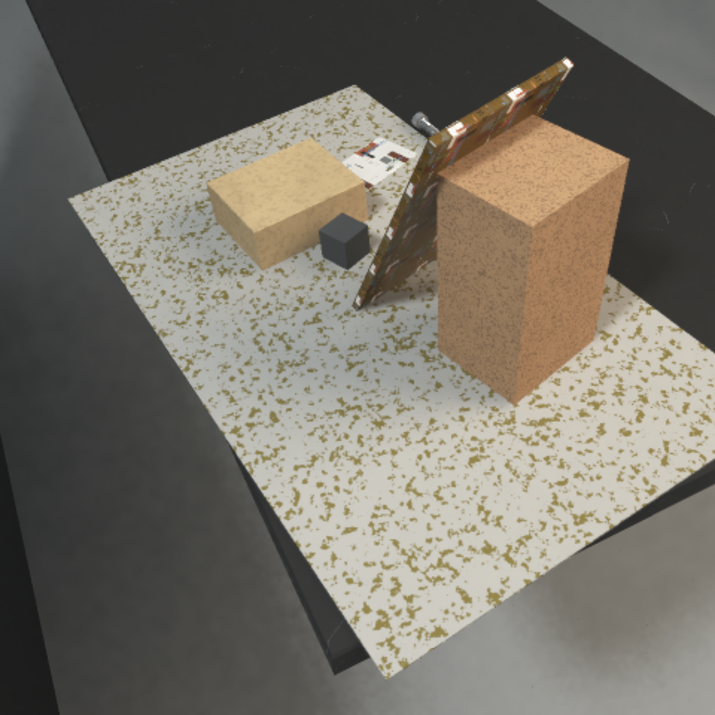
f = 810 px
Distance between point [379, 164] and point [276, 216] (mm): 169
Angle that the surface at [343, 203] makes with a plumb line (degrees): 0
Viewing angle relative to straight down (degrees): 42
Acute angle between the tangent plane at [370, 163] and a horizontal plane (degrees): 0
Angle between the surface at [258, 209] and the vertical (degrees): 90
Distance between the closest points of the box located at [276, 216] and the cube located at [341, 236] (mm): 9
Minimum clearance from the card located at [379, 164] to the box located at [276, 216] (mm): 7
